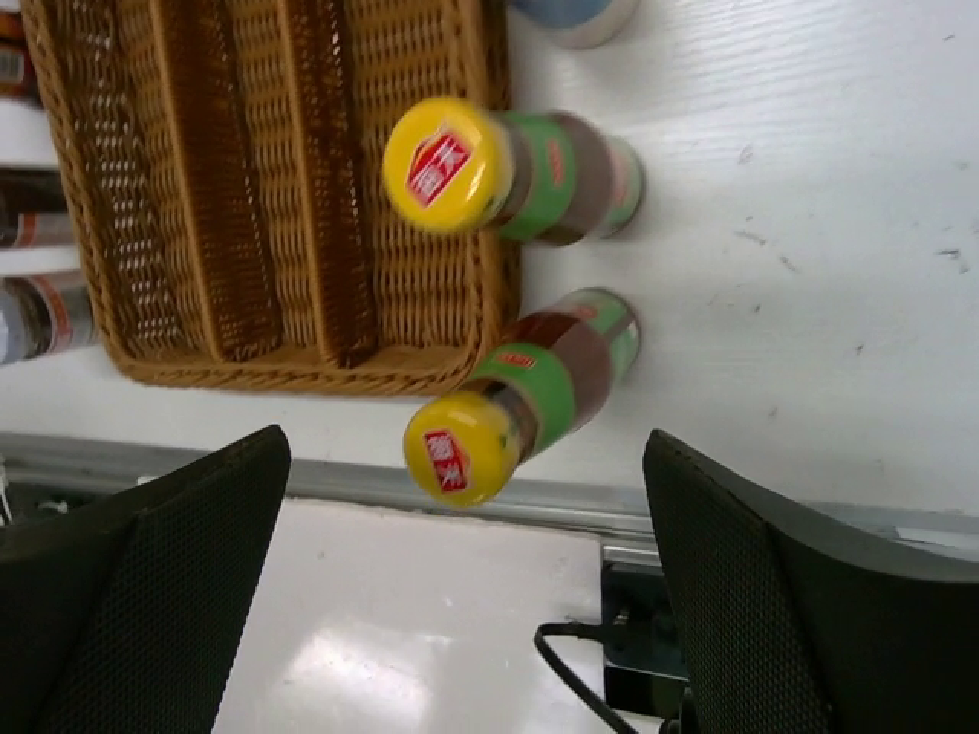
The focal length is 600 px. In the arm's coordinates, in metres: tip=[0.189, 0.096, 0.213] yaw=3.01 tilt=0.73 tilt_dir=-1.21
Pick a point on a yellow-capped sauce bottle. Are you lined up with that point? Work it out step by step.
Yellow-capped sauce bottle: at (559, 363)
Where the gripper would land if it went straight down: (505, 411)
Error right in the picture ≈ 0.000 m
Error up in the picture ≈ 0.004 m
Picture right, in the arm's axes = (cos(yaw), sin(yaw)) = (cos(3.01), sin(3.01)) = (-0.991, 0.131)
Picture up, in the arm's axes = (-sin(yaw), cos(yaw)) = (-0.131, -0.991)
Move = error right · picture right + error up · picture up = 0.000 · (-0.991, 0.131) + 0.004 · (-0.131, -0.991) = (-0.001, -0.004) m
Goal = tip + move = (0.189, 0.096) + (-0.001, -0.004) = (0.188, 0.092) m
Length of the move = √((-0.001)² + (-0.004)²) = 0.004 m
Lined up (within 0.02 m)? 0.004 < 0.02, so yes
